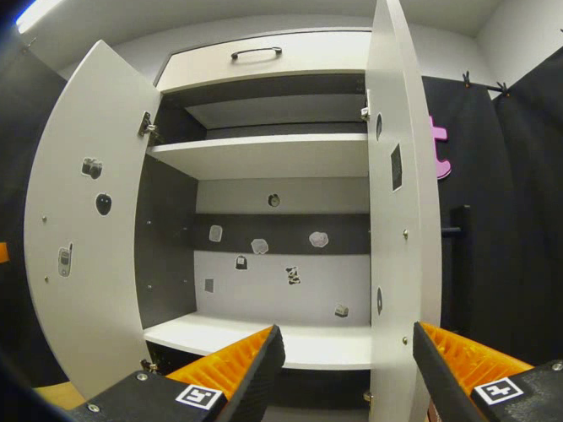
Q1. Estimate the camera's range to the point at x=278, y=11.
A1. The depth is 152.4 cm.

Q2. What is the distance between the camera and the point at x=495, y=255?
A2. Close to 67.9 cm.

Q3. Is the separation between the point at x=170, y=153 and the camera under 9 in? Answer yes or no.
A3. no

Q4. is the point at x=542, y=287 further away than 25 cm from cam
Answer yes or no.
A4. yes

